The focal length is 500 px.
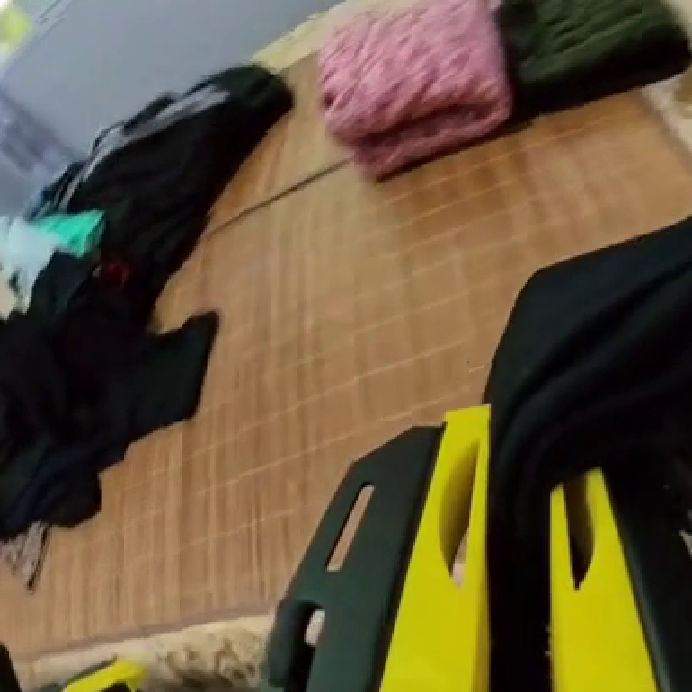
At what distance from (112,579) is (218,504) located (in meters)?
0.312

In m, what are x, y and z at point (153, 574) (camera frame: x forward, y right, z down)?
(0.782, -0.346, 0.355)

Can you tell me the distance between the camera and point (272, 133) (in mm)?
1279

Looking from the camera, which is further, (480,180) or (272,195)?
(272,195)

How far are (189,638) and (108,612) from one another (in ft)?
0.829

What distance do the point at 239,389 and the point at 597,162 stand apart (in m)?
0.669

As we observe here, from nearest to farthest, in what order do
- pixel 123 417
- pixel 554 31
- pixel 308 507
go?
pixel 308 507 < pixel 554 31 < pixel 123 417

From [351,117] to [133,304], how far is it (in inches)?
24.36

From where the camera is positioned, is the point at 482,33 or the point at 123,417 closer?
the point at 482,33

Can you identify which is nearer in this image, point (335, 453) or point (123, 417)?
point (335, 453)

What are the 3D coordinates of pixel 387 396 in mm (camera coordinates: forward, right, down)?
(669, 54, 65)

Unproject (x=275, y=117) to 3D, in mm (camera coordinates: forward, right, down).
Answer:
(1294, -211, -592)

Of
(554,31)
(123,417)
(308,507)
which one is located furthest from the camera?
(123,417)

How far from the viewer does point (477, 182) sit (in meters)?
0.786

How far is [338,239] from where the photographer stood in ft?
2.939

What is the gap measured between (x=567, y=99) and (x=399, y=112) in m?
0.283

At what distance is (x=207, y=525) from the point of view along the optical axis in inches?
29.73

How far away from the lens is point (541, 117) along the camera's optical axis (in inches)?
31.11

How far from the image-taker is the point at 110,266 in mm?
1125

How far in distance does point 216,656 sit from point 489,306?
0.625 metres

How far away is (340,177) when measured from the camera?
0.999 metres

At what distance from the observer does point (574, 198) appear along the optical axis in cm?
66.0

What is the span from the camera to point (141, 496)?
0.889 metres
